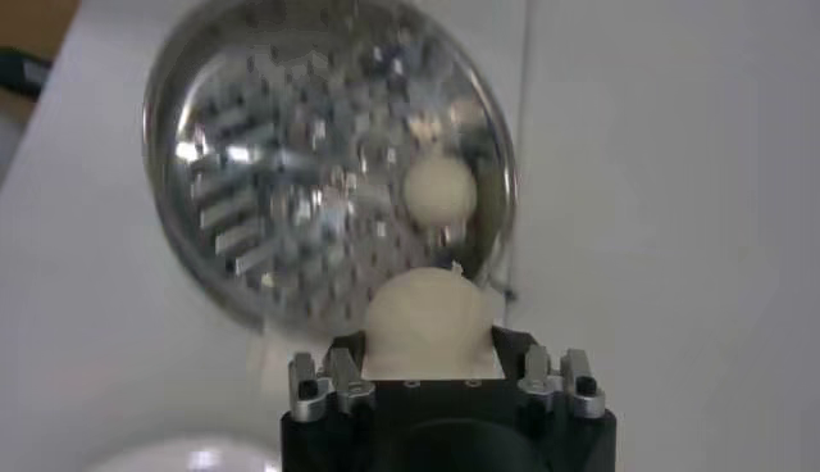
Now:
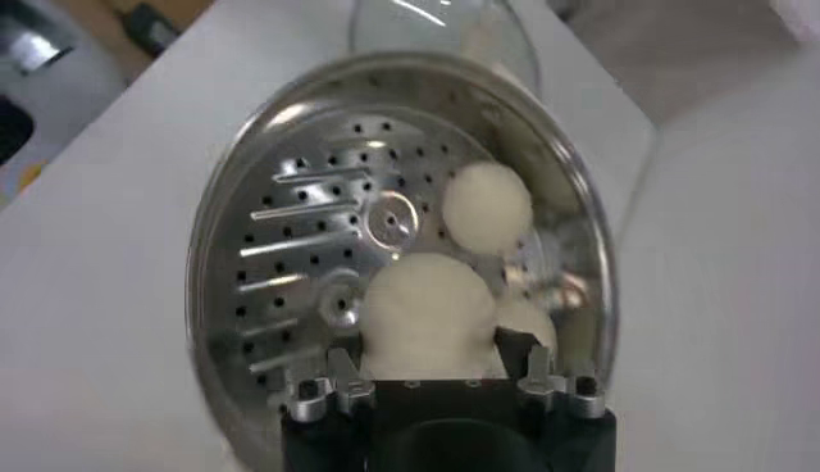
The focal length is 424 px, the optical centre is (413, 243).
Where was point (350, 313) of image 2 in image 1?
[300, 206]
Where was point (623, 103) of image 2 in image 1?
out of view
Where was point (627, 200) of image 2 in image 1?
[520, 64]
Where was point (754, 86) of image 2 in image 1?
out of view
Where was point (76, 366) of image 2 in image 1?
[101, 343]
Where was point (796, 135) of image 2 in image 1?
out of view
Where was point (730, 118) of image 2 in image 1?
out of view
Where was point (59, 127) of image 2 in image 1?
out of view
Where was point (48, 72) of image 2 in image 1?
out of view
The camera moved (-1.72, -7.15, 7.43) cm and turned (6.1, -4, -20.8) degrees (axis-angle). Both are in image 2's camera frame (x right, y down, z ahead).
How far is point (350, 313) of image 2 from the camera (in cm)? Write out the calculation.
In image 1: (300, 206)
Lens distortion: small
With the camera's turn undone = (300, 206) rotated by (-6.1, 4, 20.8) degrees = (343, 219)
Shift in y = 219 − 313 = -94 px
Pixels from centre = 219 − 243 = -24 px
Depth = (focal length × move down − pixels from centre × move ahead) ÷ shift = (424 × (-7.15) − (-24) × 7.43) ÷ (-94) = (-3031.6 − (-178.32)) ÷ (-94) = -2853.28 ÷ (-94) = 30.4 cm
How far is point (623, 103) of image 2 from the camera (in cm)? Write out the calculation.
In image 1: out of view, so can't triangulate
Depth ≈ 69.7 cm
